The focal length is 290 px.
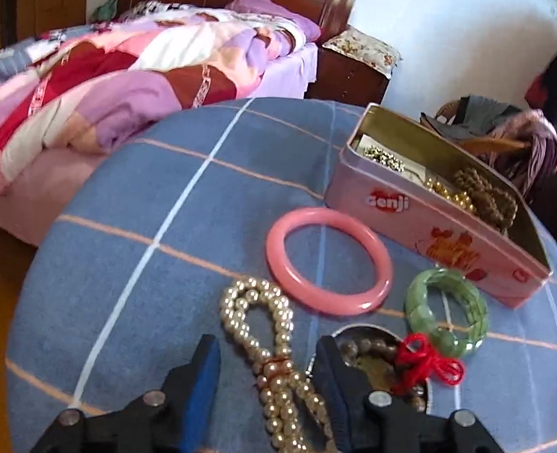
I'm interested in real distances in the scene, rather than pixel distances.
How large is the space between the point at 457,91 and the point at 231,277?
101.70 inches

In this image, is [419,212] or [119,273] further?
[419,212]

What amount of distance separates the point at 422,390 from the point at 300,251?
4.00 inches

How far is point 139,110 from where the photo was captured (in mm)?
422

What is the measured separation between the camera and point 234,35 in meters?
0.74

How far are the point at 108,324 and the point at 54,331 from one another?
2.7cm

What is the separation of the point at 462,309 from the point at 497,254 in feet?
0.16

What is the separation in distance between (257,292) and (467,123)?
155.9cm

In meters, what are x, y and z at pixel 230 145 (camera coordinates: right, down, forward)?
(-0.037, -0.065, 0.224)

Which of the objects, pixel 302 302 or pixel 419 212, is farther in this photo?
pixel 419 212

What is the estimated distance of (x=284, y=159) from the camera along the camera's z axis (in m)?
0.23

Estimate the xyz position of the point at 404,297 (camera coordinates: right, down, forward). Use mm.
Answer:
(76, 41, 160)

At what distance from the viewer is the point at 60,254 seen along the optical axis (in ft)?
0.40

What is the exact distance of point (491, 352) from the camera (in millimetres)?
143

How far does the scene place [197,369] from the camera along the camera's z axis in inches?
3.41

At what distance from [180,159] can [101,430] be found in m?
0.18

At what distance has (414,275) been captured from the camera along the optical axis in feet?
0.58

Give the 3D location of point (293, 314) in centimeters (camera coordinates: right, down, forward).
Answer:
(0.7, 4.2, 13.7)

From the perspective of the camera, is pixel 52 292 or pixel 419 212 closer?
pixel 52 292

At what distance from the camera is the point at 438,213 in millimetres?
170

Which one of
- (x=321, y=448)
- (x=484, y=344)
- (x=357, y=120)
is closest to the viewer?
(x=321, y=448)

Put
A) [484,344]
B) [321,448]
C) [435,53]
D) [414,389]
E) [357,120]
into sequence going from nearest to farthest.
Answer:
[321,448], [414,389], [484,344], [357,120], [435,53]

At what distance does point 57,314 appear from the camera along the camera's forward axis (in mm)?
99
